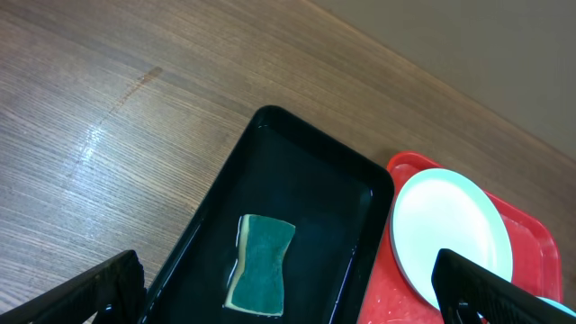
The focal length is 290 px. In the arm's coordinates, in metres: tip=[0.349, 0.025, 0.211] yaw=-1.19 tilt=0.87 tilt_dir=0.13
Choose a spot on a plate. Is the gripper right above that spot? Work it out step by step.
Plate: at (446, 217)
Going straight down, the gripper lands at: (222, 274)
Error right in the image ≈ 0.297 m
Error up in the image ≈ 0.076 m
Image right, in the arm's axes = (cos(yaw), sin(yaw)) = (cos(-1.19), sin(-1.19)) = (0.372, -0.928)
Image up, in the arm's axes = (-sin(yaw), cos(yaw)) = (0.928, 0.372)
Move = error right × image right + error up × image up = 0.297 × (0.372, -0.928) + 0.076 × (0.928, 0.372) = (0.181, -0.247) m
Goal = tip + move = (0.349, 0.025) + (0.181, -0.247) = (0.530, -0.222) m
Distance to move = √(0.181² + (-0.247)²) = 0.306 m
Lined up (within 0.02 m)? 0.306 ≥ 0.02, so no
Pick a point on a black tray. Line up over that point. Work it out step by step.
Black tray: at (294, 178)
Going straight down, the gripper lands at: (222, 274)
Error right in the image ≈ 0.076 m
Error up in the image ≈ 0.109 m
Image right, in the arm's axes = (cos(yaw), sin(yaw)) = (cos(-1.19), sin(-1.19)) = (0.372, -0.928)
Image up, in the arm's axes = (-sin(yaw), cos(yaw)) = (0.928, 0.372)
Move = error right × image right + error up × image up = 0.076 × (0.372, -0.928) + 0.109 × (0.928, 0.372) = (0.129, -0.030) m
Goal = tip + move = (0.349, 0.025) + (0.129, -0.030) = (0.478, -0.005) m
Distance to move = √(0.129² + (-0.030)²) = 0.132 m
Lined up to begin with (within 0.02 m)? 0.132 ≥ 0.02, so no
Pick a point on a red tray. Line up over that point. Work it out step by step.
Red tray: at (394, 305)
Going straight down, the gripper lands at: (222, 274)
Error right in the image ≈ 0.200 m
Error up in the image ≈ -0.031 m
Image right, in the arm's axes = (cos(yaw), sin(yaw)) = (cos(-1.19), sin(-1.19)) = (0.372, -0.928)
Image up, in the arm's axes = (-sin(yaw), cos(yaw)) = (0.928, 0.372)
Move = error right × image right + error up × image up = 0.200 × (0.372, -0.928) + (-0.031) × (0.928, 0.372) = (0.046, -0.197) m
Goal = tip + move = (0.349, 0.025) + (0.046, -0.197) = (0.395, -0.172) m
Distance to move = √(0.046² + (-0.197)²) = 0.202 m
Lined up to begin with (within 0.02 m)? 0.202 ≥ 0.02, so no
